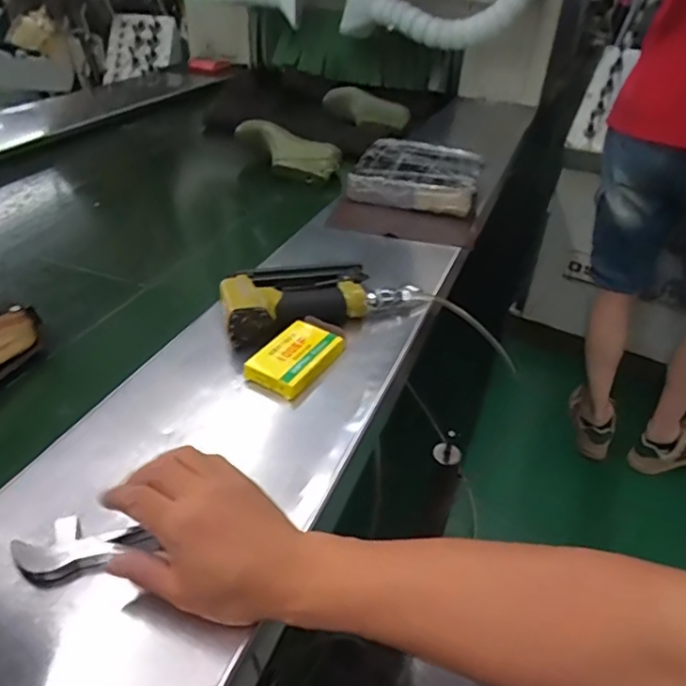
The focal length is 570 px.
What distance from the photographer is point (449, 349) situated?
1378 millimetres

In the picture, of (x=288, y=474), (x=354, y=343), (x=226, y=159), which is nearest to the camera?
(x=288, y=474)

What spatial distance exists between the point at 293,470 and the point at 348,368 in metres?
0.162

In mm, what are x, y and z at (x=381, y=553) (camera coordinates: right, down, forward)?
(26, 138, 376)

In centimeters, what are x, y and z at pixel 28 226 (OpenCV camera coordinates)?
(-52.2, -19.4, 95.3)

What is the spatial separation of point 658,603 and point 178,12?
253.1cm

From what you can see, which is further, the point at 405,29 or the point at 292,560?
the point at 405,29

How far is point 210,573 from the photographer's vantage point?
1.227 feet

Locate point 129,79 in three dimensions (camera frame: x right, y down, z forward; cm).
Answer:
(-78.1, -96.2, 209.5)

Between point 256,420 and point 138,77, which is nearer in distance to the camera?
point 256,420

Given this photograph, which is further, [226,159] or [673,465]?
[226,159]

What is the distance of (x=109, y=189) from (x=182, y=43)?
2.223ft

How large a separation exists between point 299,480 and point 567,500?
130.7 centimetres

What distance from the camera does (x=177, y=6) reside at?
2215 millimetres

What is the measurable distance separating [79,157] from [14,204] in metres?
1.082

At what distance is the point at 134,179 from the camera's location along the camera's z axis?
202.1cm

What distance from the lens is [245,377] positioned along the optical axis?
0.599 m

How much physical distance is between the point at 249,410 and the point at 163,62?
196.5 cm

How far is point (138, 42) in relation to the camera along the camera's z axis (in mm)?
2133

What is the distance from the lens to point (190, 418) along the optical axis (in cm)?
55.1

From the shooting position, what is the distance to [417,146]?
3.646 feet

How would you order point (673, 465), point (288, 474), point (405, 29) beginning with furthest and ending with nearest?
point (405, 29), point (673, 465), point (288, 474)

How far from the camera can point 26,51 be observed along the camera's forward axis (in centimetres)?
186.0
